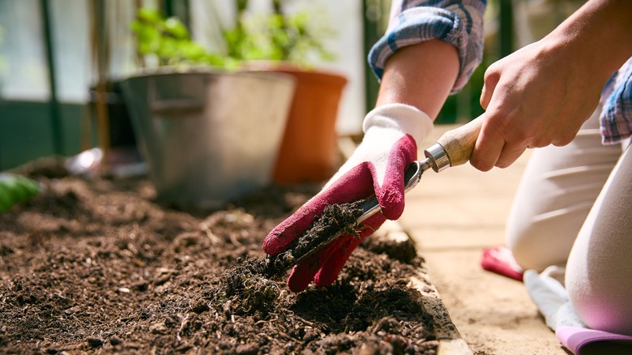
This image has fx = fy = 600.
Q: Between the garden trowel @ <433, 160> and the terracotta pot @ <309, 125>, how much farther out is the latter?
A: roughly 87 cm
Q: distance from camera to the metal bucket?
A: roughly 108 cm
Q: Find the depth of the pink gardening glove @ <356, 186>.
A: roughly 56 cm
